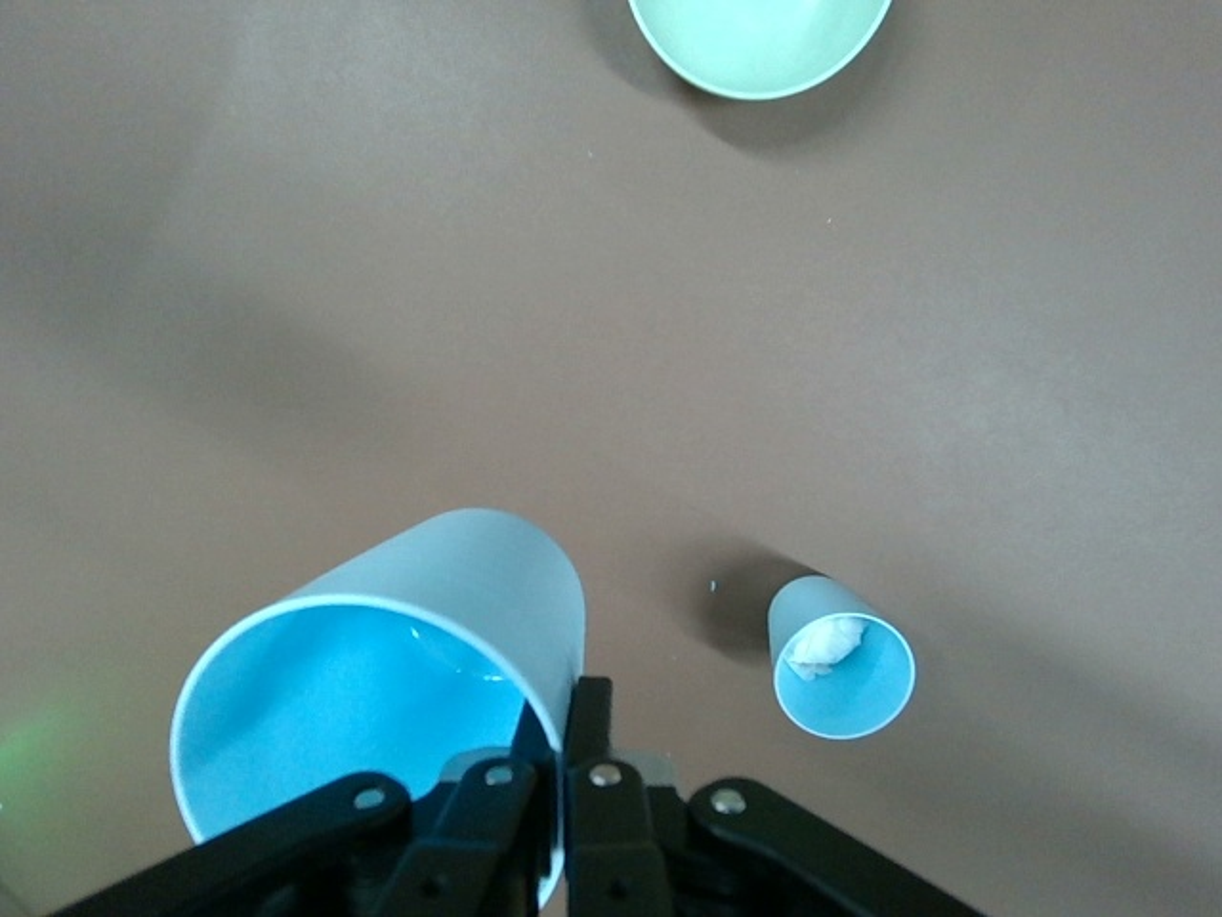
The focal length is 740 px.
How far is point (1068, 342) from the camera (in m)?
0.44
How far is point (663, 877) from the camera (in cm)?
8.9
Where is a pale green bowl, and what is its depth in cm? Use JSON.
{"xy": [739, 48], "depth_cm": 39.5}
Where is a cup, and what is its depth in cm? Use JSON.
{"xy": [850, 702], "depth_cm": 43.6}
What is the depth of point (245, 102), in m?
0.43
